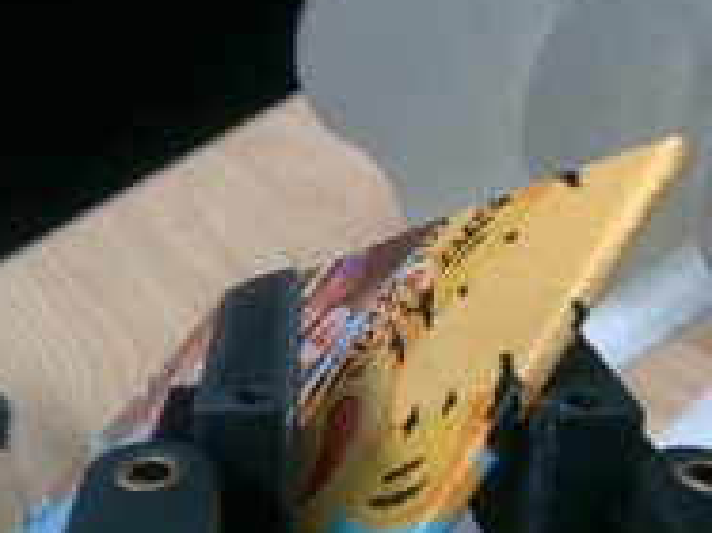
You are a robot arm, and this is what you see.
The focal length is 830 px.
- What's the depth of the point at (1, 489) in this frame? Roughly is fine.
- The camera depth at the point at (1, 489) is 15 in.
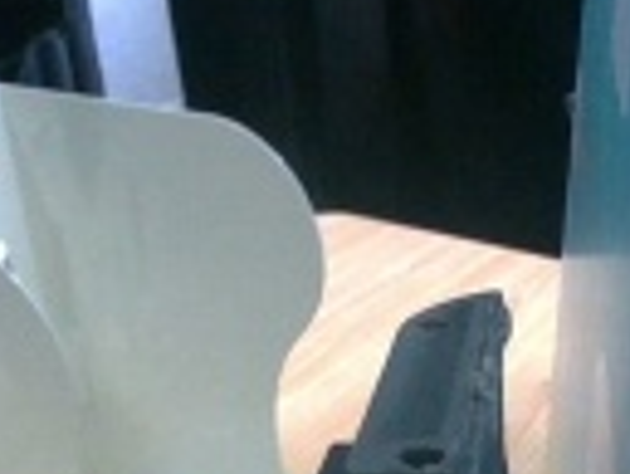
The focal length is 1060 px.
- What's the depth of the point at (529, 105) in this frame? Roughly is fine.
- The camera depth at the point at (529, 105) is 61 in.
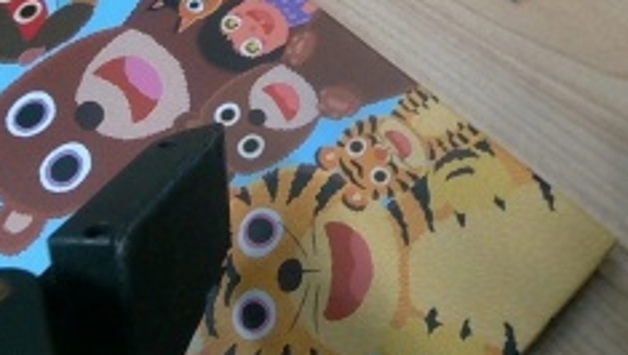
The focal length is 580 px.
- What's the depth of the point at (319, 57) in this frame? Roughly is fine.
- The camera depth at the point at (319, 57) is 5 in.
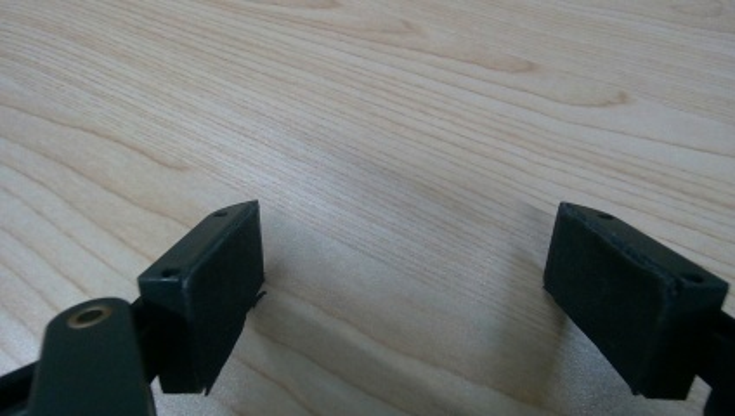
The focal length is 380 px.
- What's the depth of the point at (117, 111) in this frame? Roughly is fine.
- The camera depth at the point at (117, 111) is 5 in.
